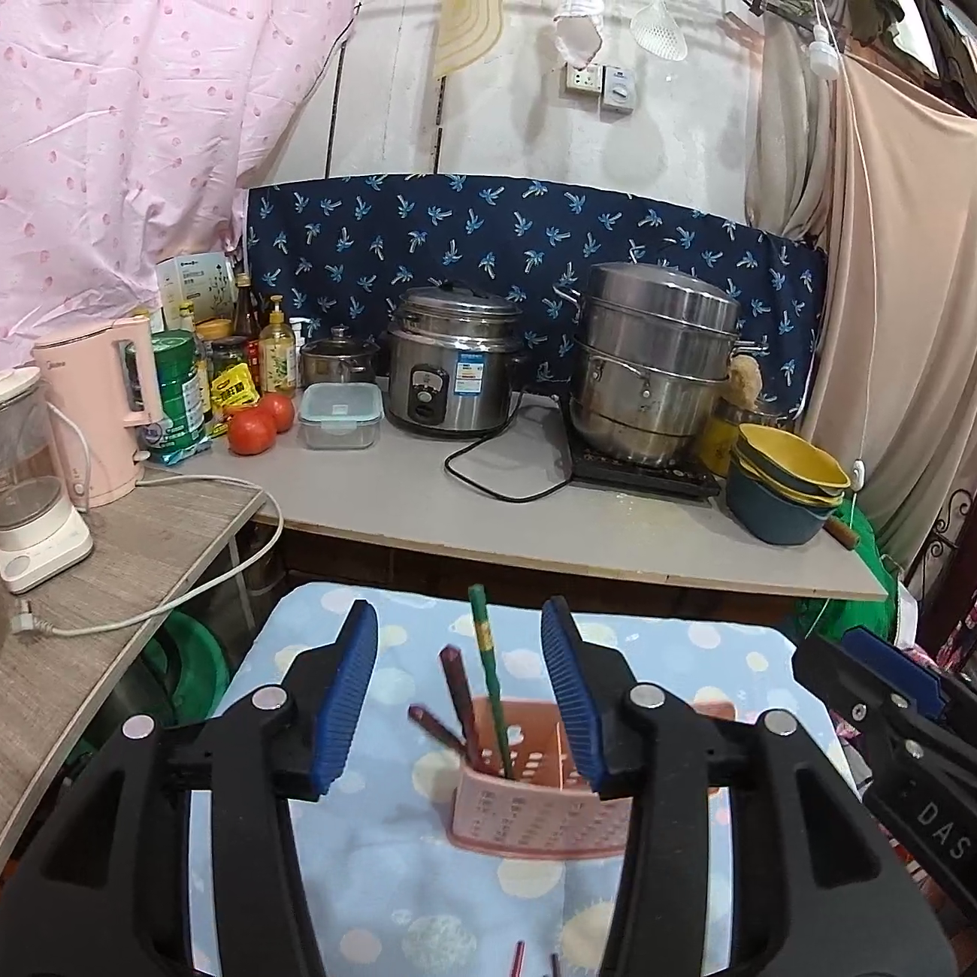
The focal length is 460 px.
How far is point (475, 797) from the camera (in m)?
0.234
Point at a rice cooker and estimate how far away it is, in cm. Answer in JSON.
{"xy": [453, 365], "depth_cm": 78.2}
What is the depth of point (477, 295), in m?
0.817
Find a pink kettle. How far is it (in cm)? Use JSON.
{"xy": [96, 410], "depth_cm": 47.3}
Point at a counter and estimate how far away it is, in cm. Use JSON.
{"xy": [607, 527], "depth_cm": 65.8}
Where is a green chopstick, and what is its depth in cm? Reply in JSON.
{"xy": [488, 677], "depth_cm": 26.0}
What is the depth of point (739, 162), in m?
0.814
